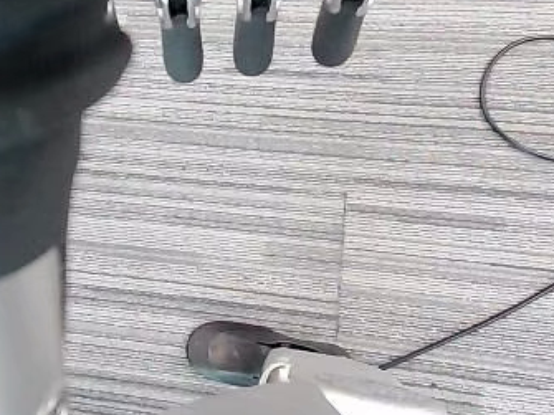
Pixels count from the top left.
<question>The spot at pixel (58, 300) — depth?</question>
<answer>2.8 in</answer>
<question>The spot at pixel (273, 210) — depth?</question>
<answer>24.3 in</answer>
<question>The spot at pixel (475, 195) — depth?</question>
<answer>25.3 in</answer>
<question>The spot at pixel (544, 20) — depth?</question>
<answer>26.8 in</answer>
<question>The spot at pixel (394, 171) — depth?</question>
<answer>25.1 in</answer>
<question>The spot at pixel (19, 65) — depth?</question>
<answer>2.0 in</answer>
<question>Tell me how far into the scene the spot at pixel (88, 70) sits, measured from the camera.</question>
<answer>2.2 in</answer>
